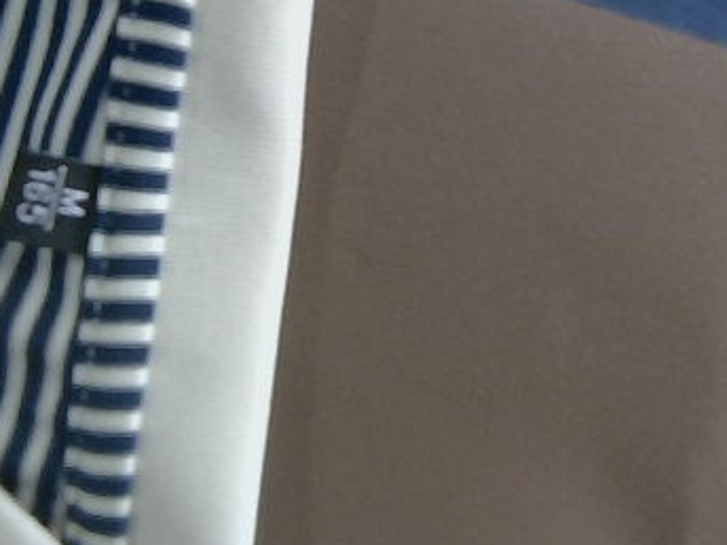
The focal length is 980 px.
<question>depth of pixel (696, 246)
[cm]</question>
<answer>It's roughly 18.1 centimeters from the lens.</answer>
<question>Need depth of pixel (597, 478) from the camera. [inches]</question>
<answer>It's about 7.1 inches away.</answer>
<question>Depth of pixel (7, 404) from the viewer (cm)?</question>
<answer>Around 16.0 centimeters.</answer>
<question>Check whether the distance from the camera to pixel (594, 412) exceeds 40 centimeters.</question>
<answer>no</answer>
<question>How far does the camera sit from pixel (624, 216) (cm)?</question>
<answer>Pixel (624, 216) sits about 17.9 centimeters away.</answer>
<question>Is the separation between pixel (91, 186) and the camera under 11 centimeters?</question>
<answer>no</answer>
